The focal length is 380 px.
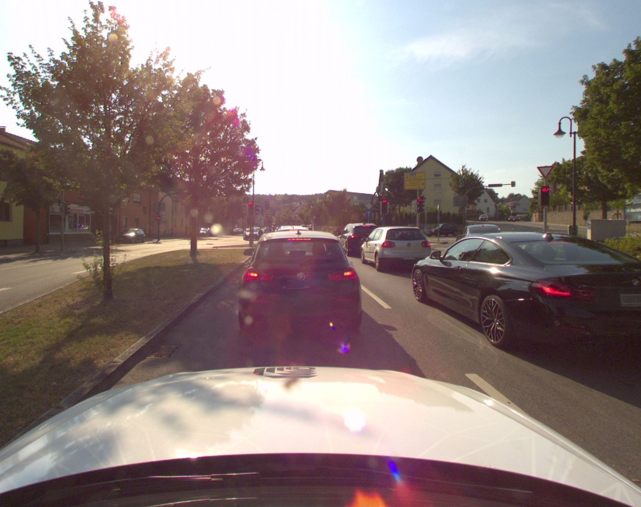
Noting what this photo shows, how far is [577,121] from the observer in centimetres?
1645

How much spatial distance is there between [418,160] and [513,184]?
2596cm

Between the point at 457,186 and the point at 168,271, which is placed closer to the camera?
the point at 168,271

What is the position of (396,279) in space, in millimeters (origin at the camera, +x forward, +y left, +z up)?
(10913, -2018, -684)

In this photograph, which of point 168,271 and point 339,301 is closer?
point 339,301

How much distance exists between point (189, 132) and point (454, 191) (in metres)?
68.1

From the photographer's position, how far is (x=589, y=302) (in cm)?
417

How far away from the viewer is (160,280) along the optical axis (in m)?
9.71

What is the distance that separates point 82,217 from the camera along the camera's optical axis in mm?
34997

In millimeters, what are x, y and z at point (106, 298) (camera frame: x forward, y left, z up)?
(6703, 3984, -819)

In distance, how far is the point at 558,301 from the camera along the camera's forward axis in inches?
165

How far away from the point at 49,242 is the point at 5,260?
13900 mm

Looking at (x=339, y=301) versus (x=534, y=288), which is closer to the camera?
(x=534, y=288)

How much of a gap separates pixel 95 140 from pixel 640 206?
49.6 meters

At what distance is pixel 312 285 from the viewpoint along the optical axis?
5062mm

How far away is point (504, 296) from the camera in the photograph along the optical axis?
4.81 m

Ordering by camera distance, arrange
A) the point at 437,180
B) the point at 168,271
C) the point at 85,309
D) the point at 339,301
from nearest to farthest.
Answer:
the point at 339,301 < the point at 85,309 < the point at 168,271 < the point at 437,180

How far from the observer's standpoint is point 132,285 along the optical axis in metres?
8.52

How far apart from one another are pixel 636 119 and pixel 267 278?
14818 millimetres

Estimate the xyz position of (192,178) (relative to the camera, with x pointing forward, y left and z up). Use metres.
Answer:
(15.69, 5.60, 3.21)

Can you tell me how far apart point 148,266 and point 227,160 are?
212 inches

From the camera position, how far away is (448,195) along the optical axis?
69888 mm

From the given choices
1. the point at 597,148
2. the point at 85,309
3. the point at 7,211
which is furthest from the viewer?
the point at 7,211
